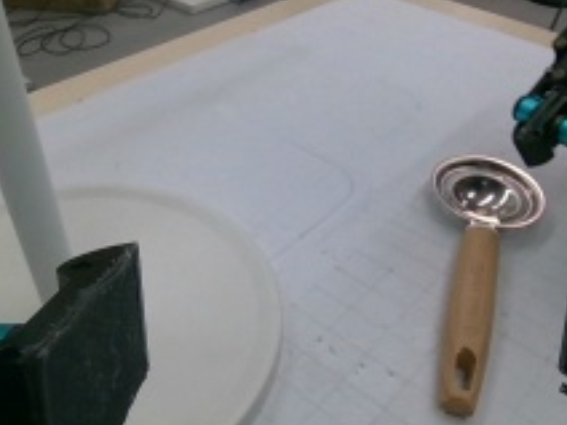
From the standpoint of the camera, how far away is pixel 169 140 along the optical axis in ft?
1.388

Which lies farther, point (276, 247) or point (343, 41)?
point (343, 41)

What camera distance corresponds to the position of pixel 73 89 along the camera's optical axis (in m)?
0.511

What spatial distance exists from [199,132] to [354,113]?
0.125 meters

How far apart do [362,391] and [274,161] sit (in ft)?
0.634

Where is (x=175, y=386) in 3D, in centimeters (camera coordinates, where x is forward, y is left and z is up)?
(24.8, 4.7, -7.6)

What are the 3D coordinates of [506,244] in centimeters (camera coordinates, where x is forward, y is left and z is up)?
(35.1, -13.7, -2.0)

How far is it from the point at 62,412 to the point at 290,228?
0.937 ft

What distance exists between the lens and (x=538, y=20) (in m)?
2.495

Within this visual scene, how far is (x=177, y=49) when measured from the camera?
0.590m

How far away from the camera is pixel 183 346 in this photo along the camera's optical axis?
0.266 meters

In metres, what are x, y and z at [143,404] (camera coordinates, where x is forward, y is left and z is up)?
(0.240, 0.059, -0.081)

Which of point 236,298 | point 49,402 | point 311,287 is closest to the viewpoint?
point 49,402

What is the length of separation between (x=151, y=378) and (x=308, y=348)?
7.7 cm

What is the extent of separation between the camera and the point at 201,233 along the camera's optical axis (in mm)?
329

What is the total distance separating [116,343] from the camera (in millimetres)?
87

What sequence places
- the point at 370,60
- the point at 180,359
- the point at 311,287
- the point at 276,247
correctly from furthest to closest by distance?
1. the point at 370,60
2. the point at 276,247
3. the point at 311,287
4. the point at 180,359

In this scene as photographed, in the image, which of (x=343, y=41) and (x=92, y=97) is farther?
(x=343, y=41)

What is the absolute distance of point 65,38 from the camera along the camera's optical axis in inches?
81.36

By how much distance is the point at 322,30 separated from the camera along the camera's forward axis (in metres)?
0.601

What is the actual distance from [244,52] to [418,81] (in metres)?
0.162

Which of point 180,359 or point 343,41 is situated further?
point 343,41

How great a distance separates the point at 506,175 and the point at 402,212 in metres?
0.080
